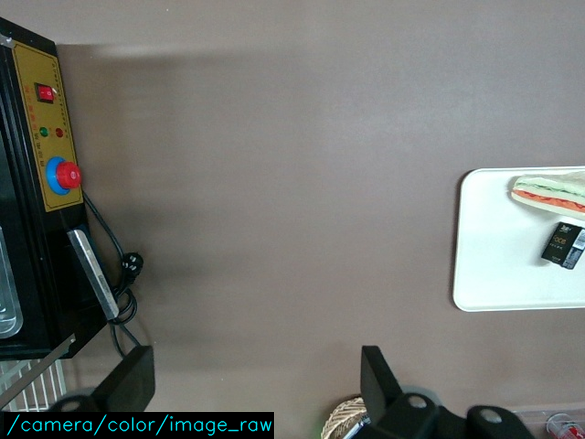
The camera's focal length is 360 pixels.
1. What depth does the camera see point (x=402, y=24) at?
545mm
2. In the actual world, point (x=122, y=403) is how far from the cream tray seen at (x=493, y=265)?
658mm
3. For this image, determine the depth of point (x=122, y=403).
109mm
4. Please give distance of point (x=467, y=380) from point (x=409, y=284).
233mm
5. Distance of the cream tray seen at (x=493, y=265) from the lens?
627mm
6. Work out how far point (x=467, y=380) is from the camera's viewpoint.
679mm
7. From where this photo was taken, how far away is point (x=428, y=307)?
647mm
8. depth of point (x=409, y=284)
636mm
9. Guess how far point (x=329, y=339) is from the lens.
658mm
